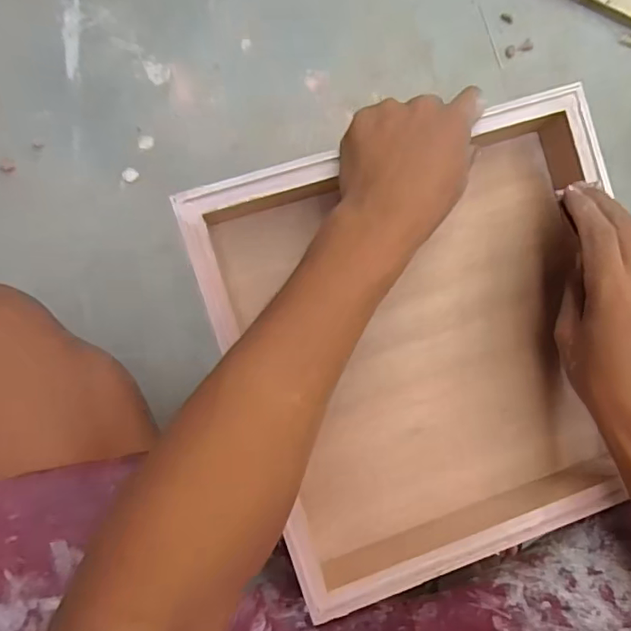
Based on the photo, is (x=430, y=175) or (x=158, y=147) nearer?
(x=430, y=175)

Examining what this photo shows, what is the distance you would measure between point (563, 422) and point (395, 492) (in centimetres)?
15.5

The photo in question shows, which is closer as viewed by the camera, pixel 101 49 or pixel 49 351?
pixel 49 351

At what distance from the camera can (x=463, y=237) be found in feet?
1.44

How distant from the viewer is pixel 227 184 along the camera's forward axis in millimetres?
378

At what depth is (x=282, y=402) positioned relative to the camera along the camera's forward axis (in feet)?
0.90

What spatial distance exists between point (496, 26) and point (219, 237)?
0.49 m

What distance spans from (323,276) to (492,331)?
20.3cm

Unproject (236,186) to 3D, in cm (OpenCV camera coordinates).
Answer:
(-5.2, -8.7, 37.6)

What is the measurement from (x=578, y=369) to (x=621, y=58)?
0.54m

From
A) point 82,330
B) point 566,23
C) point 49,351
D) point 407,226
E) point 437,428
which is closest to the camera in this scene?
point 407,226

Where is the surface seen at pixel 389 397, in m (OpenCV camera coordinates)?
(0.062, 0.068, 0.434)

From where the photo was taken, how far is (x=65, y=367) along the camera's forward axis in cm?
39.2

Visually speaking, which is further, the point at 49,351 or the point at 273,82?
the point at 273,82

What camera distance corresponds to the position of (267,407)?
0.887 ft

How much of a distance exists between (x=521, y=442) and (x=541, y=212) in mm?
195

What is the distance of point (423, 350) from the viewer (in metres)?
0.44

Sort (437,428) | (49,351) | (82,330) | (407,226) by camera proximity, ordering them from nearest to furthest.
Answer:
(407,226) → (49,351) → (437,428) → (82,330)

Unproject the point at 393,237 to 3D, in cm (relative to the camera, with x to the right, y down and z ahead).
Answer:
(4.8, -4.6, 31.9)

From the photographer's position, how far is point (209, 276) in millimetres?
372

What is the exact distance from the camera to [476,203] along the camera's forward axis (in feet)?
1.44

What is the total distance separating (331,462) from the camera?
42.4 centimetres

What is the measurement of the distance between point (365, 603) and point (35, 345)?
0.952ft
